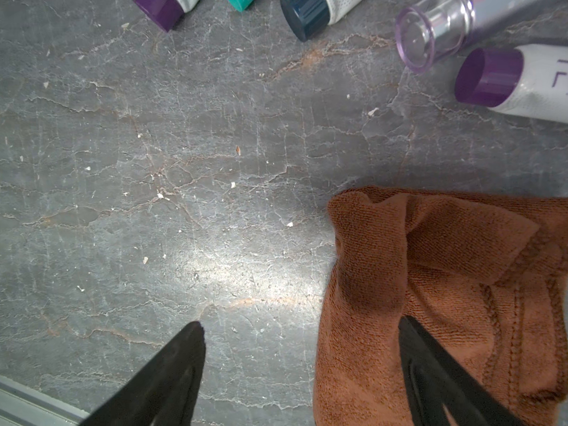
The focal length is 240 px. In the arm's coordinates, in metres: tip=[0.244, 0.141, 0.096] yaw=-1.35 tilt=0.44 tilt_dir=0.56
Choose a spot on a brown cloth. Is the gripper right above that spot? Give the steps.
Brown cloth: pixel (461, 261)
Spot straight below the gripper: (318, 273)
Offset right in the picture ≈ 0.078 m
Offset up in the picture ≈ 0.024 m
Picture right, in the arm's axes = (cos(yaw), sin(yaw)) = (cos(-1.35), sin(-1.35)) = (0.219, -0.976)
Picture up, in the arm's axes = (-sin(yaw), cos(yaw)) = (0.976, 0.219)
Move = offset right × picture right + offset up × picture up = 0.078 × (0.219, -0.976) + 0.024 × (0.976, 0.219) = (0.041, -0.071) m
Goal = tip + move = (0.244, 0.141) + (0.041, -0.071) = (0.285, 0.070) m
Length of the move = √(0.041² + (-0.071)²) = 0.082 m
Lined up (within 0.02 m)? 0.082 ≥ 0.02, so no
